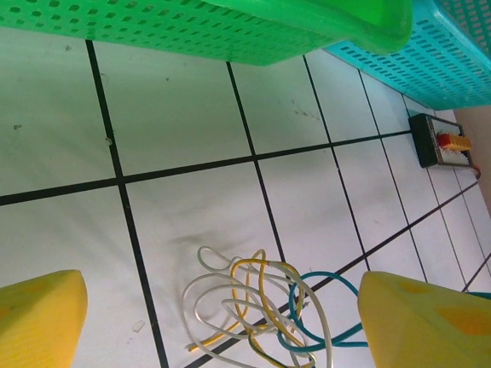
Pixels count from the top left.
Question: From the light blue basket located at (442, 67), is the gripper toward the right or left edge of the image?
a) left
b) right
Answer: a

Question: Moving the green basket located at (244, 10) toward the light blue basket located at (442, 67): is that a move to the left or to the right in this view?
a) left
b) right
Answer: b

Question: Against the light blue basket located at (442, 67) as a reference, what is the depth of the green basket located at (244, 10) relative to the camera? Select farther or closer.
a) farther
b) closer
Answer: b

